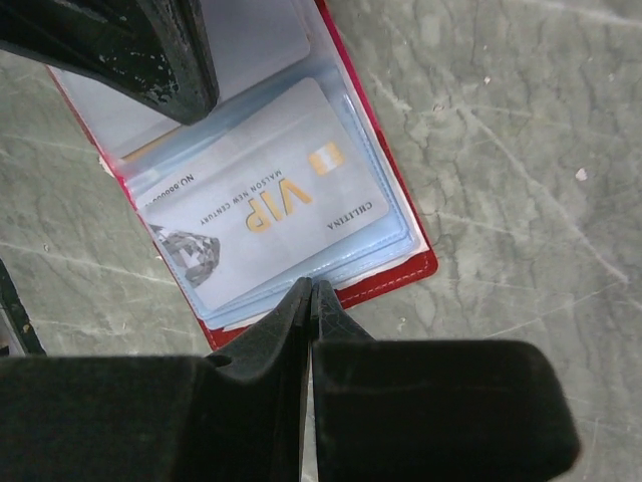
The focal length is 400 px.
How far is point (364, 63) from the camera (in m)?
0.138
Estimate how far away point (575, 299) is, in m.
0.153
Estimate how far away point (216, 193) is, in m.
0.148
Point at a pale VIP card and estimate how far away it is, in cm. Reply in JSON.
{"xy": [299, 190], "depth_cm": 14.3}
